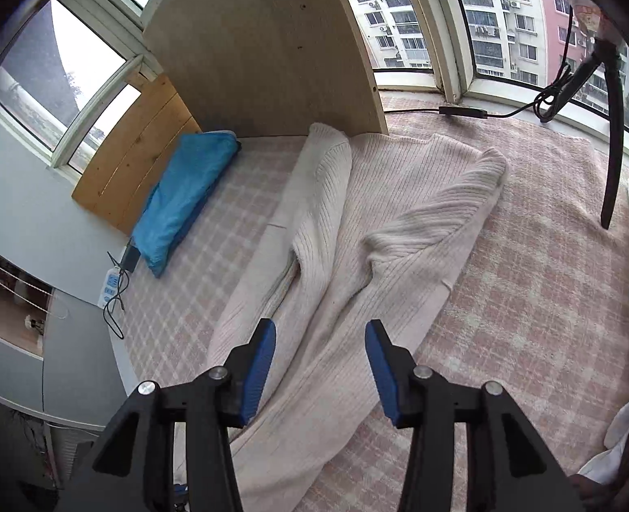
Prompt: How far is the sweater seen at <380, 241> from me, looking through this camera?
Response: 0.224 meters.

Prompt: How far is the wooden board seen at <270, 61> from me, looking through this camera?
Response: 0.280 meters.

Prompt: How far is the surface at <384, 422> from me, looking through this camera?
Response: 0.165 meters.

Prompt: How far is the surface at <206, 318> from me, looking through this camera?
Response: 0.327 meters.

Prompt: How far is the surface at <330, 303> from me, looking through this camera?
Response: 0.237 meters.

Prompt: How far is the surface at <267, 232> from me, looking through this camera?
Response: 0.319 meters.

